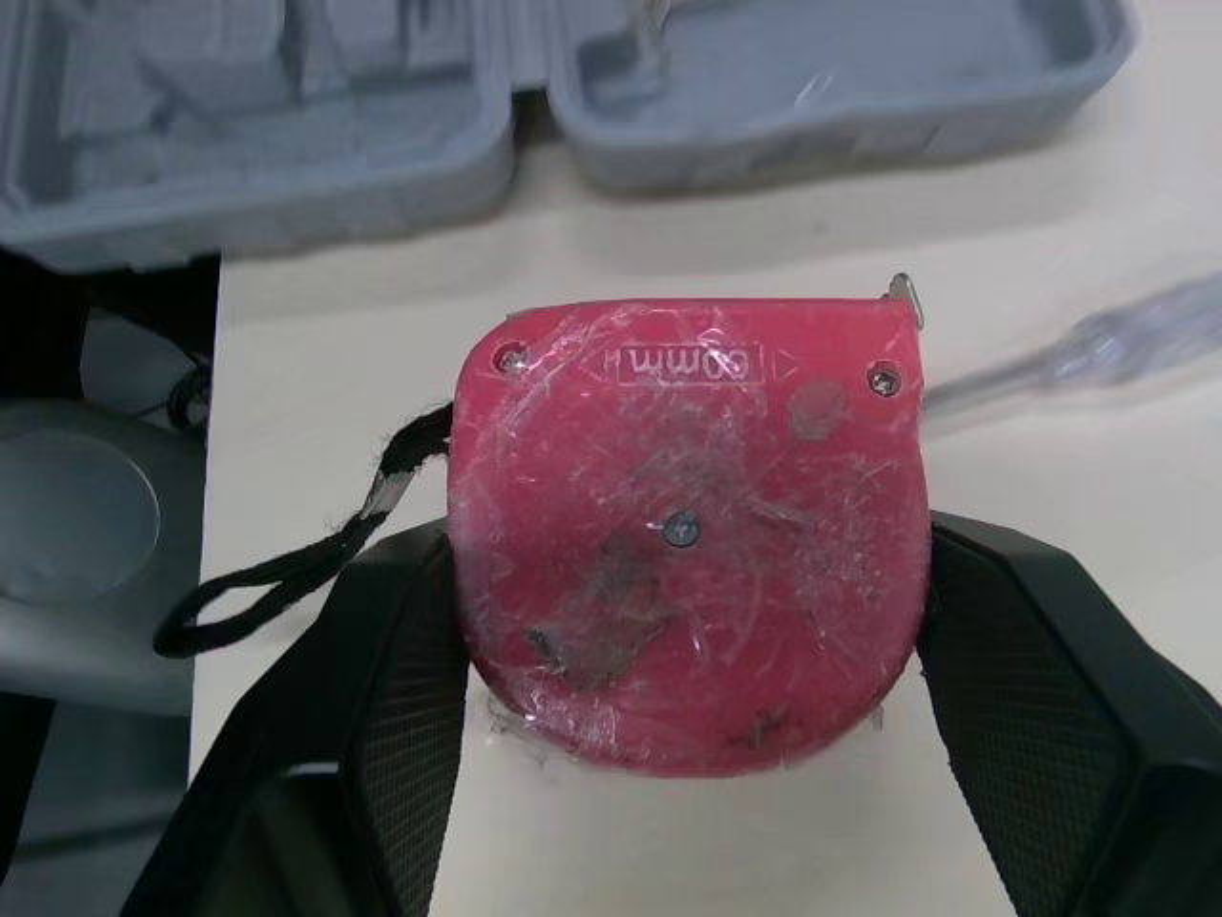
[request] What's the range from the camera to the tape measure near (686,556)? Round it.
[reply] 9 centimeters
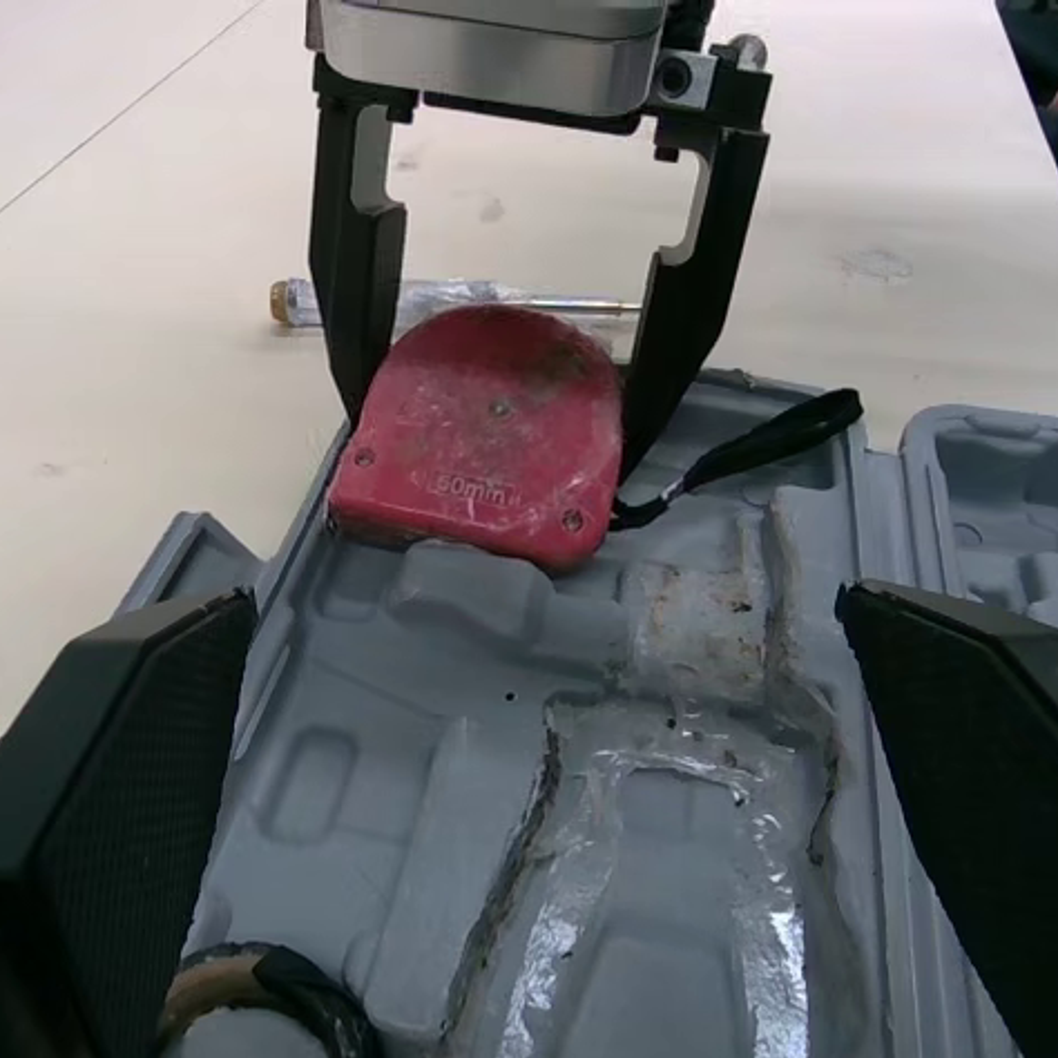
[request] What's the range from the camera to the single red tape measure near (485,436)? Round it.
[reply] 19 centimeters
